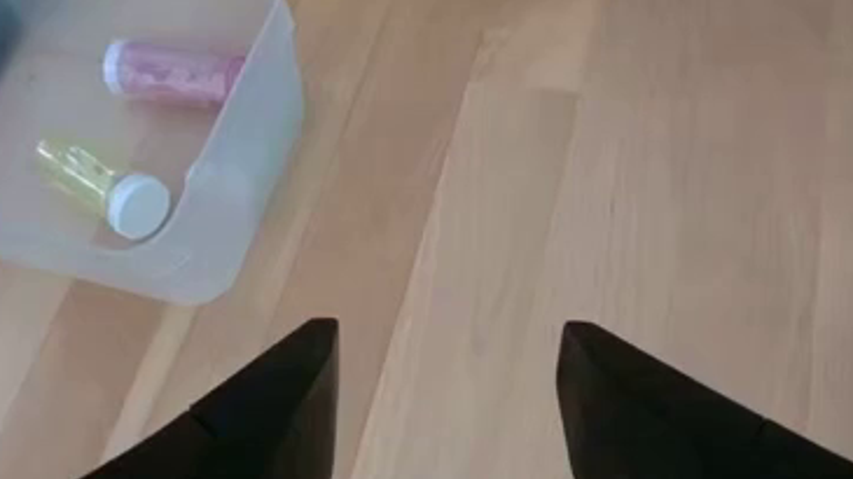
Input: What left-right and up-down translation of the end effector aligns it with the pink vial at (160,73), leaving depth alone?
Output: 4.4 inches to the left, 0.2 inches up
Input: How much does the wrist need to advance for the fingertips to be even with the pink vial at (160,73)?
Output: about 9.7 inches
